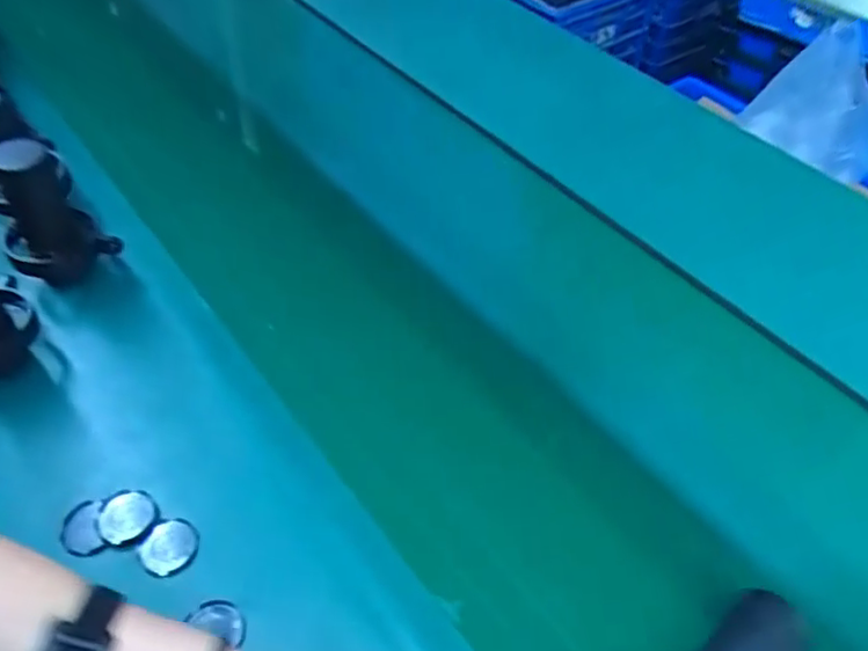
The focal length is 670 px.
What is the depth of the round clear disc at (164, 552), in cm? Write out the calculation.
Endpoints: (190, 523), (149, 573)
True span ~ 5.7 cm
Span in the image = sqrt((190 - 149)**2 + (573 - 523)**2) = 65 px
Depth = focal length * true span / span in the image = 670 * 5.7 / 65 = 58.8 cm
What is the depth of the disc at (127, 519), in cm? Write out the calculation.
Endpoints: (97, 518), (157, 518)
True span ~ 5.4 cm
Span in the image = 157 - 97 = 60 px
Depth = focal length * true span / span in the image = 670 * 5.4 / 60 = 60.3 cm
